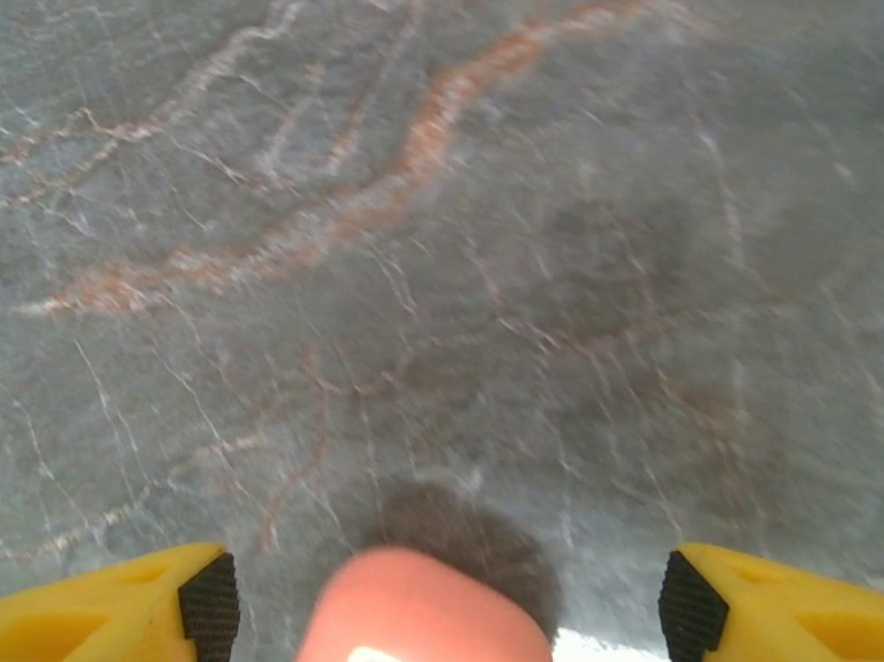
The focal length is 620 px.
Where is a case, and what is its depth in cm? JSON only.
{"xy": [416, 645], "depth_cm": 10.0}
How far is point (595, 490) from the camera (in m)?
0.11
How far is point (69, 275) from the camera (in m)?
0.13
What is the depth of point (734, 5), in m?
0.10
